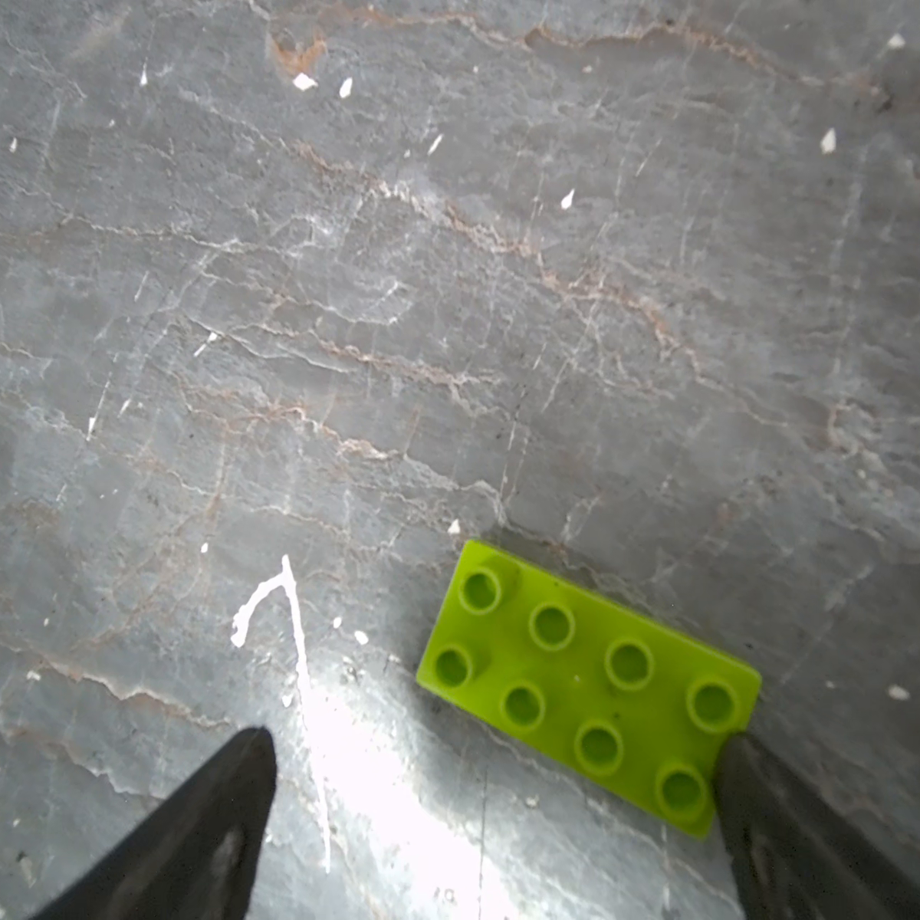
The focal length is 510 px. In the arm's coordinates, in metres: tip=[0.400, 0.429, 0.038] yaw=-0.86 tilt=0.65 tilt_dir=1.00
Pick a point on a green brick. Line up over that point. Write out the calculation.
Green brick: pixel (597, 685)
Going straight down, the gripper lands at: (503, 733)
Error right in the picture ≈ 0.019 m
Error up in the picture ≈ 0.010 m
Picture right, in the arm's axes = (cos(yaw), sin(yaw)) = (cos(-0.86), sin(-0.86)) = (0.652, -0.758)
Picture up, in the arm's axes = (-sin(yaw), cos(yaw)) = (0.758, 0.652)
Move = error right × picture right + error up × picture up = 0.019 × (0.652, -0.758) + 0.010 × (0.758, 0.652) = (0.020, -0.008) m
Target = tip + move = (0.400, 0.429) + (0.020, -0.008) = (0.420, 0.421) m
Length of the move = √(0.020² + (-0.008)²) = 0.022 m
Lined up before the move (within 0.02 m)? 0.022 ≥ 0.02, so no
